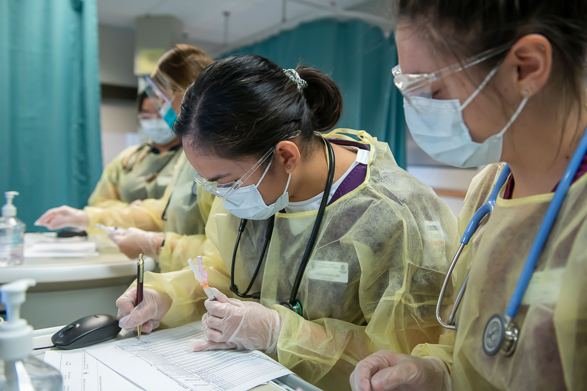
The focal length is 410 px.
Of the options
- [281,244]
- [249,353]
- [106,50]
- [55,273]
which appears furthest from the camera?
[106,50]

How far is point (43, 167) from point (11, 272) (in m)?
1.16

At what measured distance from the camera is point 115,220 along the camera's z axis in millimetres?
1746

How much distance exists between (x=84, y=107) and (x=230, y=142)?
185 centimetres

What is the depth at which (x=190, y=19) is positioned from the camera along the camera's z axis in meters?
3.57

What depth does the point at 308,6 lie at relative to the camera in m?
3.18

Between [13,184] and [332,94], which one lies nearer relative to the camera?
[332,94]

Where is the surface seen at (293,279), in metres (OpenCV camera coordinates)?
(0.00, 0.20, 0.97)

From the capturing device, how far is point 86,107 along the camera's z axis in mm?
2318

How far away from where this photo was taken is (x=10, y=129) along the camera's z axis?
213 centimetres

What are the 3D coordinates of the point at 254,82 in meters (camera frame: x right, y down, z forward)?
(-0.08, -0.24, 0.87)

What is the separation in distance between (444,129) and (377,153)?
15.9 inches

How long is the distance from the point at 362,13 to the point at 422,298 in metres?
2.66

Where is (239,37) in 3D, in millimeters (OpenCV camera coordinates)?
(-528, -1547, 3965)

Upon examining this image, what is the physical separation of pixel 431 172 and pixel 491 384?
2837mm

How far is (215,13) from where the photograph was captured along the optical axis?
342 cm

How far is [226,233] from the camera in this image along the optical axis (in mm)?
1108

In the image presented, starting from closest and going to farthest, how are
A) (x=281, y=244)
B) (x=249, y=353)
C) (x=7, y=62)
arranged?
1. (x=249, y=353)
2. (x=281, y=244)
3. (x=7, y=62)

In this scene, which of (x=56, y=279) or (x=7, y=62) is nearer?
(x=56, y=279)

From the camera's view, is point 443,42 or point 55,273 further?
point 55,273

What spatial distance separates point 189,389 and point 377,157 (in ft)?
2.22

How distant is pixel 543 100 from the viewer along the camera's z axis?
56 cm

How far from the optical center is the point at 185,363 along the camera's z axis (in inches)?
29.1
